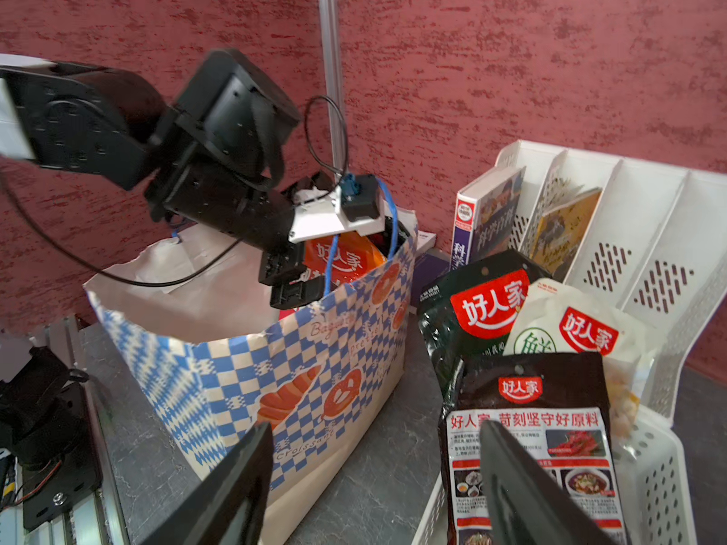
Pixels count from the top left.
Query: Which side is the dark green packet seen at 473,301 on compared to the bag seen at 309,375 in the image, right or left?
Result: right
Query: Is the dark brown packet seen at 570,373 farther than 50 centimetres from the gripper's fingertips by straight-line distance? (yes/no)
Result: no
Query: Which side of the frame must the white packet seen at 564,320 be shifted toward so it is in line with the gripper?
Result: left
